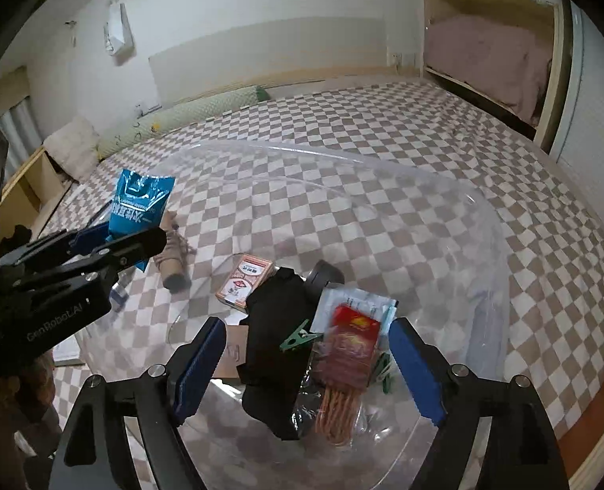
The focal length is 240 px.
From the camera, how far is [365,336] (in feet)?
0.763

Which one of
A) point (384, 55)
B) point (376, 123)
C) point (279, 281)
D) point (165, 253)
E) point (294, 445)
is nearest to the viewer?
point (294, 445)

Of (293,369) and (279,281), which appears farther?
(279,281)

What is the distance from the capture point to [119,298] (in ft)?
1.219

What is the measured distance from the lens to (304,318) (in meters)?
0.296

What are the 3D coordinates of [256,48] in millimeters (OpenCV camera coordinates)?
(-217, -914, 856)

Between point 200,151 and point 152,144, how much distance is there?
2.825ft

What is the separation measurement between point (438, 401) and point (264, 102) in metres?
1.144

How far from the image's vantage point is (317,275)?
0.295 metres

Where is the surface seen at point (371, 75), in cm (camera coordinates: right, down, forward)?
(34.9, -88.1, 100.9)

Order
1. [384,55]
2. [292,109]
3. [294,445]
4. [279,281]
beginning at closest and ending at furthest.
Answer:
[294,445], [279,281], [292,109], [384,55]

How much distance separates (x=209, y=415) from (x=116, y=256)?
25.5cm

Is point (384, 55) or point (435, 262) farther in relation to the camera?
point (384, 55)

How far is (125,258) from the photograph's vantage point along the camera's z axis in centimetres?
11.4

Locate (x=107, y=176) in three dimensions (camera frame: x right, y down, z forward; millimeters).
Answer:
(-836, -305, 781)

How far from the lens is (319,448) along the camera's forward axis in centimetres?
20.9

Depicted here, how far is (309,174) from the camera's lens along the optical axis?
1.787ft

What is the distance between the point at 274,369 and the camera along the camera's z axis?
241mm

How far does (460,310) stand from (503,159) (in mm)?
550

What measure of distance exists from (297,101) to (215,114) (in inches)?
14.43

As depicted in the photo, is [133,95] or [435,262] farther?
[133,95]

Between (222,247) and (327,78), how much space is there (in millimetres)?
1070

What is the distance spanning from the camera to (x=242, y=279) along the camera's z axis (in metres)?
0.367
